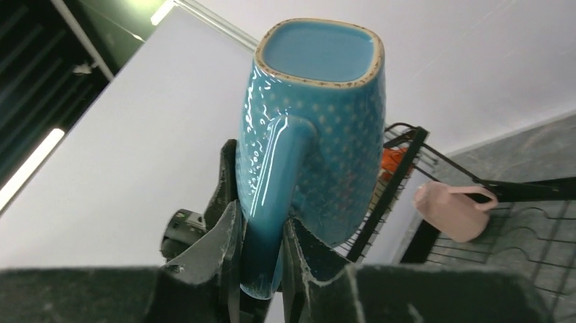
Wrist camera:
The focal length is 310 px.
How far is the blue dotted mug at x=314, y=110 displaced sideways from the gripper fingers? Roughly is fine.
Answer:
Right by 20 mm.
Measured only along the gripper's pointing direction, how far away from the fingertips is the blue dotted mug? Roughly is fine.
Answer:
12 mm.
